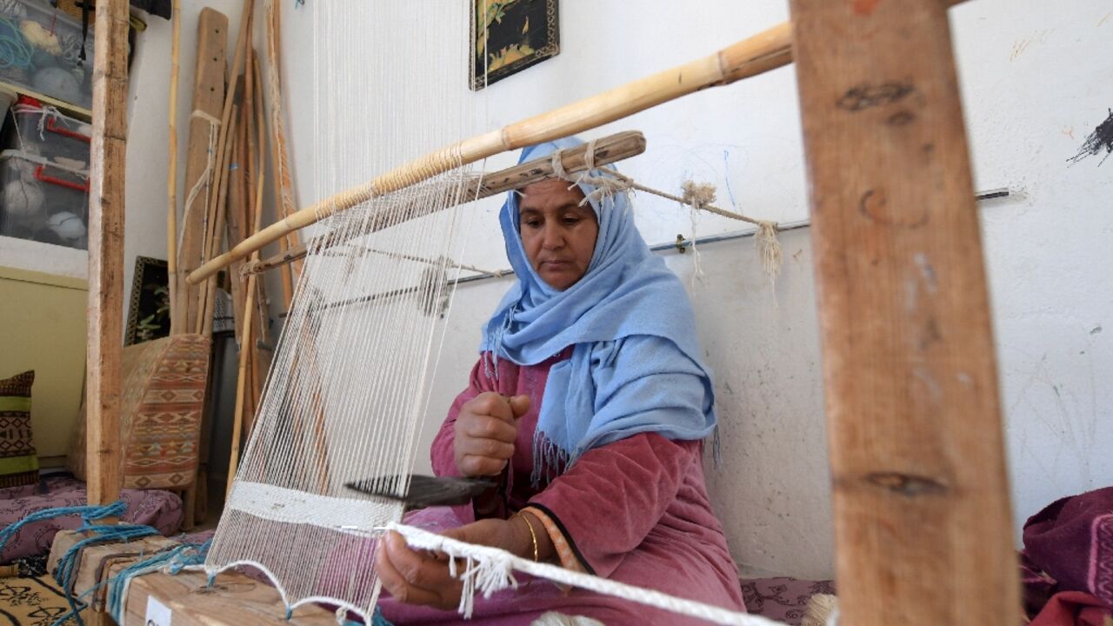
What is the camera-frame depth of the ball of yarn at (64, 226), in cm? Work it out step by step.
Edge pixels: (48, 226), (86, 226)
True size across the view ≈ 18.6 cm
Size in pixels = 86 − 48 = 38 px
Focal length ≈ 600 px
Distance from the camera = focal length × true size ÷ size in pixels = 600 × 18.6 ÷ 38 = 293.7 cm
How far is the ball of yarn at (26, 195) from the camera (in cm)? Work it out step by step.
Edge pixels: (2, 197), (44, 197)
True size across the view ≈ 19.4 cm
Size in pixels = 44 − 2 = 42 px
Distance from the camera = focal length × true size ÷ size in pixels = 600 × 19.4 ÷ 42 = 277.1 cm
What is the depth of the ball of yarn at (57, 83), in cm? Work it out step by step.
Edge pixels: (33, 76), (80, 91)
True size across the view ≈ 23.7 cm
Size in pixels = √((80 − 33)² + (91 − 76)²) = 49 px
Distance from the camera = focal length × true size ÷ size in pixels = 600 × 23.7 ÷ 49 = 290.2 cm
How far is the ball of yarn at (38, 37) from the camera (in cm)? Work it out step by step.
Edge pixels: (20, 25), (61, 51)
True size across the view ≈ 23.6 cm
Size in pixels = √((61 − 20)² + (51 − 25)²) = 49 px
Distance from the camera = focal length × true size ÷ size in pixels = 600 × 23.6 ÷ 49 = 289.0 cm
